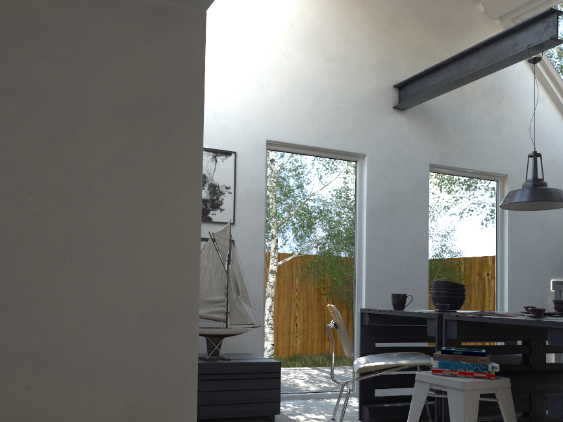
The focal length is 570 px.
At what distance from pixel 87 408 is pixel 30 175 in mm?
953

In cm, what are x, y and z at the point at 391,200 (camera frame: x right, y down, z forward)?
(97, -8, 523)

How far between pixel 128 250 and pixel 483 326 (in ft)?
6.98

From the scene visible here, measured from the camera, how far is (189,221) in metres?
2.45

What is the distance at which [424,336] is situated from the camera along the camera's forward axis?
14.1 feet

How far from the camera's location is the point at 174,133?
8.09 feet

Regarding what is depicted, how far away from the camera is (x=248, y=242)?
4532mm

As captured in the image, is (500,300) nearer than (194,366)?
No

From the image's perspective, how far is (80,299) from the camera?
2191 millimetres

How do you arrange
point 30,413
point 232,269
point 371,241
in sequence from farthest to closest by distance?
point 371,241 → point 232,269 → point 30,413

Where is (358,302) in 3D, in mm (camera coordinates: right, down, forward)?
(668, 806, 5017)

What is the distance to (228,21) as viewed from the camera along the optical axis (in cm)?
469

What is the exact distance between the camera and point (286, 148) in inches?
191

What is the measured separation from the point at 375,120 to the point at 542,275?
95.8 inches

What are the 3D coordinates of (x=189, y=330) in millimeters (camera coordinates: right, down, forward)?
(-400, 515, 2383)

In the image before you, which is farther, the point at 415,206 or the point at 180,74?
the point at 415,206

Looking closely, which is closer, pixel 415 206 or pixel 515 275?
pixel 415 206

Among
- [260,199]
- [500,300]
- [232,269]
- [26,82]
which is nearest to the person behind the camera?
[26,82]

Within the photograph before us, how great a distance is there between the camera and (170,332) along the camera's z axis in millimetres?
2344

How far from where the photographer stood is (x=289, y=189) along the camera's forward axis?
16.0 feet

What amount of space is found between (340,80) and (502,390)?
3.11 m

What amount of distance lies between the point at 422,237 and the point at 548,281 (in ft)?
5.40

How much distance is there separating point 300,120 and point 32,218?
10.1ft
